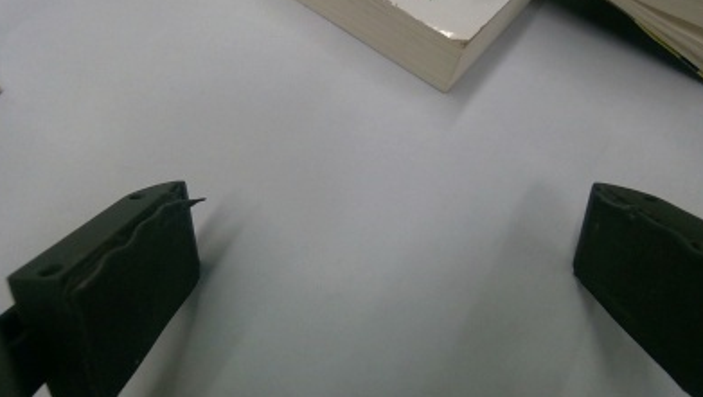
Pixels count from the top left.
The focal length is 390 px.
(1) So is the spot at pixel (675, 171) further from the camera than 0.24 meters, would you say?
Solution: no
(2) Can you tell me whether the spot at pixel (168, 270) or the spot at pixel (115, 56) is closer to the camera? Reply in plain English.
Solution: The spot at pixel (168, 270) sits closer.
(3) Which one is closer up, the spot at pixel (569, 331) or the spot at pixel (448, 108)? Reply in plain English.
Solution: That's the spot at pixel (569, 331).
(4) I want to know how far the spot at pixel (603, 135) is from the camera. Reply in plain English.
Solution: I'd estimate 0.110 meters.
(5) Camera distance of the spot at pixel (565, 187)? Reply in plain English.
Solution: 0.103 meters, roughly.
